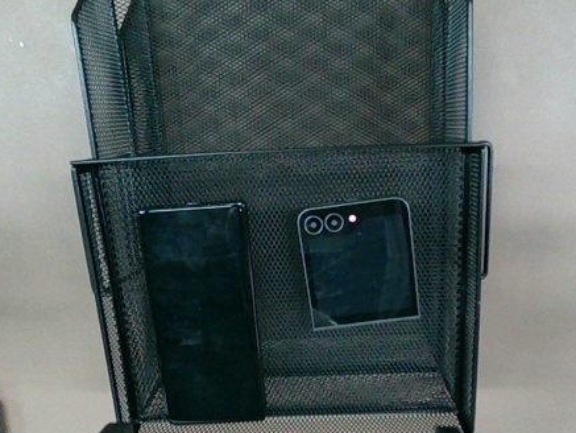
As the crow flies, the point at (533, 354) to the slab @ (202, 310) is 13 inches.
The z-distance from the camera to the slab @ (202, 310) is 13 inches.
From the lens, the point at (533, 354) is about 19 inches away.
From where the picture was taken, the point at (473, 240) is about 13 inches away.
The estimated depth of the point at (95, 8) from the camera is 14 inches.
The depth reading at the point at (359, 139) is 18 inches.
